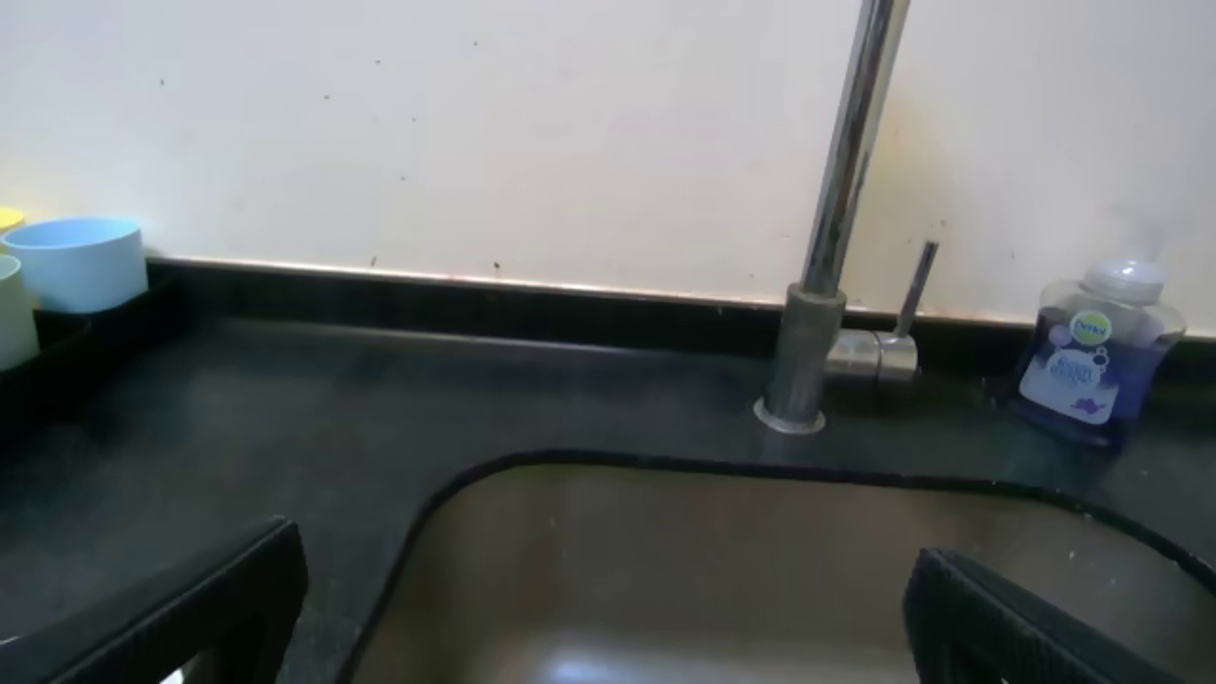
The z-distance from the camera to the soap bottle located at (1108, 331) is 41.3 centimetres.
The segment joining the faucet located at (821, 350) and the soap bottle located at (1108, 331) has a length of 19.7 centimetres.
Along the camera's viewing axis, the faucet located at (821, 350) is 40.7 centimetres out.
